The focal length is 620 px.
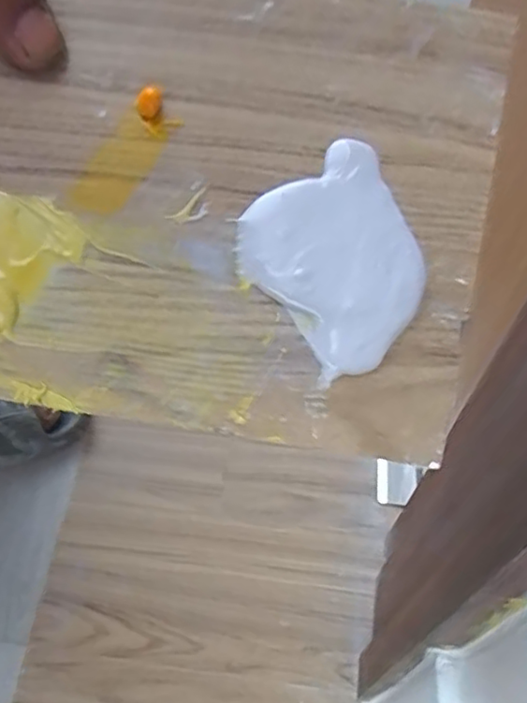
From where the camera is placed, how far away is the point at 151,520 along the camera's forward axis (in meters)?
0.604

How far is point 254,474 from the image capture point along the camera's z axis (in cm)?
64.5

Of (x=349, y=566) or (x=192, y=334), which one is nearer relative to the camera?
(x=192, y=334)

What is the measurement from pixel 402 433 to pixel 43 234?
13.9 cm

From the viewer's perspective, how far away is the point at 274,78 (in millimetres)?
230

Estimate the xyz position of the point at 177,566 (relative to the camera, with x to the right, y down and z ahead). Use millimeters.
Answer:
(-82, 208, 573)

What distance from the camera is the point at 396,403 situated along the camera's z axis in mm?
216

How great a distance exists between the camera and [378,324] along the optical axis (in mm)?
217

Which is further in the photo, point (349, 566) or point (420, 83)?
point (349, 566)

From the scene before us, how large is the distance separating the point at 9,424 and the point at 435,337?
49.7 cm

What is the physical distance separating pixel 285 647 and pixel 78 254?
44.5 centimetres

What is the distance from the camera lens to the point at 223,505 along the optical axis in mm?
620

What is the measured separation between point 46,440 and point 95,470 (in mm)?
61

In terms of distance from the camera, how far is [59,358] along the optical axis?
21.1 centimetres

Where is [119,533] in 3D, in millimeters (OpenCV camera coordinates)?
(-143, 181, 590)

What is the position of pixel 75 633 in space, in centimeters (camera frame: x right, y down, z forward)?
(-17.1, 25.7, 52.2)

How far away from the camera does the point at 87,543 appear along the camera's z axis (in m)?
0.579

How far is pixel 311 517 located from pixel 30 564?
11.17 inches

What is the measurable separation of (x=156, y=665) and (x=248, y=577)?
11.9 cm

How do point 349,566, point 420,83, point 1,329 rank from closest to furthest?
point 1,329
point 420,83
point 349,566

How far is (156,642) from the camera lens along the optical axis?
0.525m

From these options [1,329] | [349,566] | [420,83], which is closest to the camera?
[1,329]
